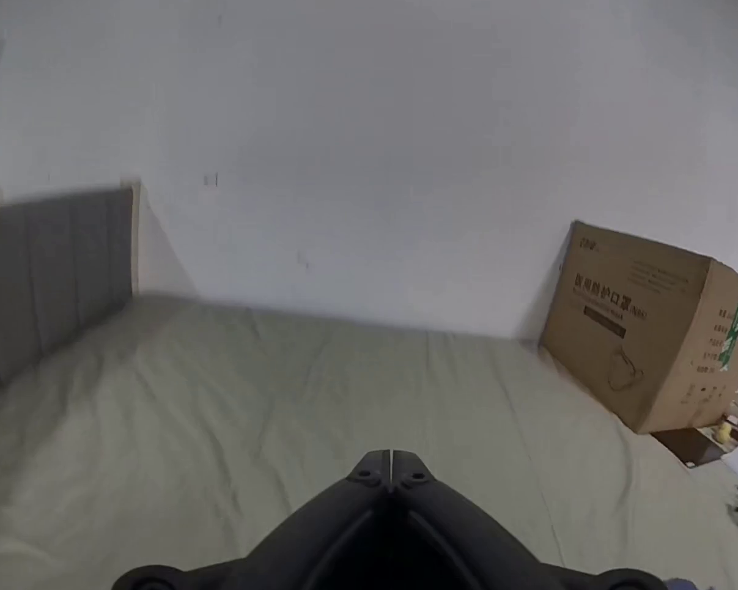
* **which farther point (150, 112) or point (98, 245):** point (150, 112)
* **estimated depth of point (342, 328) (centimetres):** 105.1
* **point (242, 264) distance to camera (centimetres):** 108.3
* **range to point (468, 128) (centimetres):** 100.3
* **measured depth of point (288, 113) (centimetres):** 95.3
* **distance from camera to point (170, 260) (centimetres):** 105.2
